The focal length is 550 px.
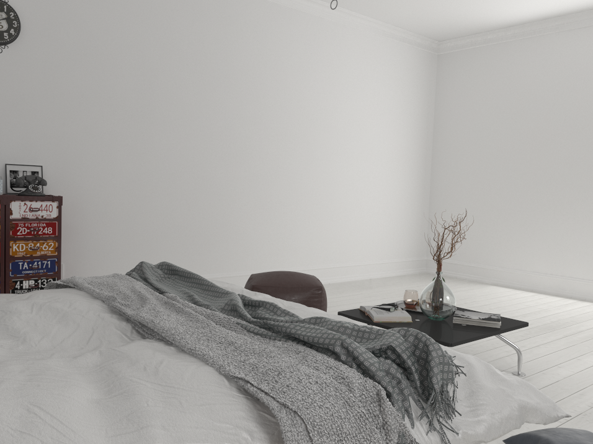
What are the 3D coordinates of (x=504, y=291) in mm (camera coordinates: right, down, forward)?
(2318, 781, 6111)

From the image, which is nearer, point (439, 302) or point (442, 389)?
point (442, 389)

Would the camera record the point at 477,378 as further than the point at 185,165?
No

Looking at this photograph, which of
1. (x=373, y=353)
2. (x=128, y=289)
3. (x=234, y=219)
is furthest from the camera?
(x=234, y=219)

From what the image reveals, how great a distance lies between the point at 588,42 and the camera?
5799 millimetres

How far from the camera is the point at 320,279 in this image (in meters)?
6.14

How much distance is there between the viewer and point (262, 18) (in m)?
5.39

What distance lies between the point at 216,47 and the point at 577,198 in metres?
4.07

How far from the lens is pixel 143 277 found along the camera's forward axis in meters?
2.88

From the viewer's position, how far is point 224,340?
174 centimetres

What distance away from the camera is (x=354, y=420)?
132 centimetres

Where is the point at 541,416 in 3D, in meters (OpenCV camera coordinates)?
(0.80, 0.63, 1.78)

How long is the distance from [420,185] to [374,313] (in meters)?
4.29

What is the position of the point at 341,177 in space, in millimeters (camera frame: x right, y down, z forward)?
(512, -507, 6256)

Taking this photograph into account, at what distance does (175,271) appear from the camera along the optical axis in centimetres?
282

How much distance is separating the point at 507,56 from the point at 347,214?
2671 millimetres

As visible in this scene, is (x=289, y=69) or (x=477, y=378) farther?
(x=289, y=69)

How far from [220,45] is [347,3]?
157 cm

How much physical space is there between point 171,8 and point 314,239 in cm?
272

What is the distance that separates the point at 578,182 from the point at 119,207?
15.4ft

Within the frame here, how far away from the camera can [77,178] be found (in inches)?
172

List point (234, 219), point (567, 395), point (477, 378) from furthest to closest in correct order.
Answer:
point (234, 219), point (567, 395), point (477, 378)

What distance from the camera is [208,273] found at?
520 cm
